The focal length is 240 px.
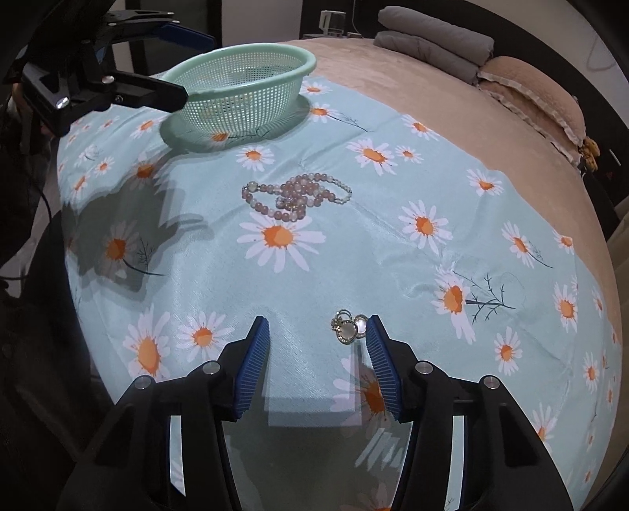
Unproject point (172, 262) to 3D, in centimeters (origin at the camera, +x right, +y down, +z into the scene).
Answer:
(-10.5, 0.1, 15.9)

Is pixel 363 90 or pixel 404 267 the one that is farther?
pixel 363 90

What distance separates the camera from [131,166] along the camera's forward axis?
8.36 inches

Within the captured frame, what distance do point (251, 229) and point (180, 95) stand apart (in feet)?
0.37

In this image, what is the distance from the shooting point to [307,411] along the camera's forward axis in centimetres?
11.9

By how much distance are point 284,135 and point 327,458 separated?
0.980ft

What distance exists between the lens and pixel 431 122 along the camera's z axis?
0.32 m

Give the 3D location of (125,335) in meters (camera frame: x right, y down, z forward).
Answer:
(-0.143, 0.056, 0.136)

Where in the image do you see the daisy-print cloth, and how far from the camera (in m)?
[220, 275], 0.157 m

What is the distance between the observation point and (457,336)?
151mm

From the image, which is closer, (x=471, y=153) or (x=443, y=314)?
(x=443, y=314)

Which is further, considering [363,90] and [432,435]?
[363,90]

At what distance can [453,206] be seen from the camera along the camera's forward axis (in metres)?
0.22

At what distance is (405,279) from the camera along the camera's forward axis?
17.3 centimetres

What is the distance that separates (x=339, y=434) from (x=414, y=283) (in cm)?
11.9

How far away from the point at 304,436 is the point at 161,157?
29.6cm

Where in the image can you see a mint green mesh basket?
(252, 102)

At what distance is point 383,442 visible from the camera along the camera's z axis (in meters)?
0.11

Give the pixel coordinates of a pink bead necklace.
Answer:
(299, 197)

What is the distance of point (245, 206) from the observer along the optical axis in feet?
0.63
